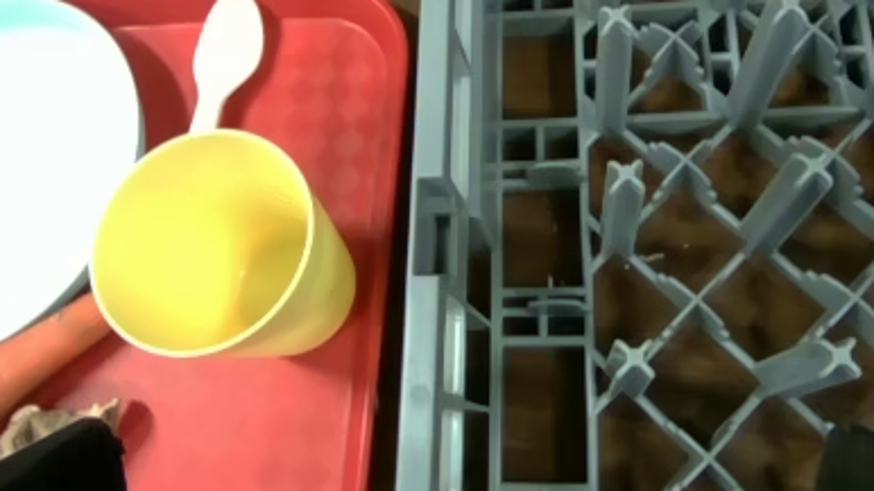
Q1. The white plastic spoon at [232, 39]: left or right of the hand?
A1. My answer: left.

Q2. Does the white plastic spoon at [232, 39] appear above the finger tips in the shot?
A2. Yes.

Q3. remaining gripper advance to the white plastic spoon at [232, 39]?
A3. 27.3 centimeters forward.

